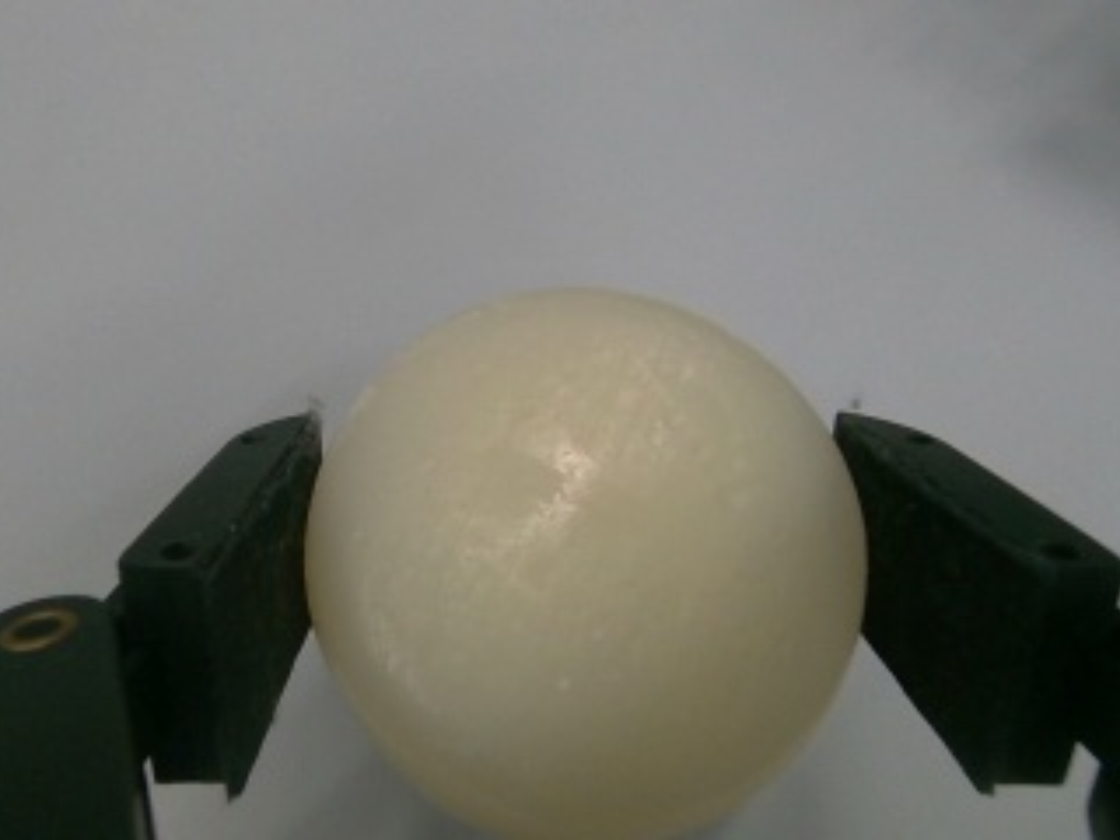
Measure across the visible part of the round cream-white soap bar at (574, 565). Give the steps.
Physical size: about 6.0 cm
Edges: (309, 565), (862, 565)
Apparent size = 862 - 309 = 553 px
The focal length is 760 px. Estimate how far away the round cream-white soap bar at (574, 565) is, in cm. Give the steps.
Depth = focal length * physical size / apparent size = 760 * 6.0 / 553 = 8.2 cm
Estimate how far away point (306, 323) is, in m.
0.160
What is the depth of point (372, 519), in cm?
7.9
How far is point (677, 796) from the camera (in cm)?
7.1
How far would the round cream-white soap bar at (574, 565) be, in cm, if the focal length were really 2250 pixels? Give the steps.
Depth = focal length * physical size / apparent size = 2250 * 6.0 / 553 = 24.4 cm
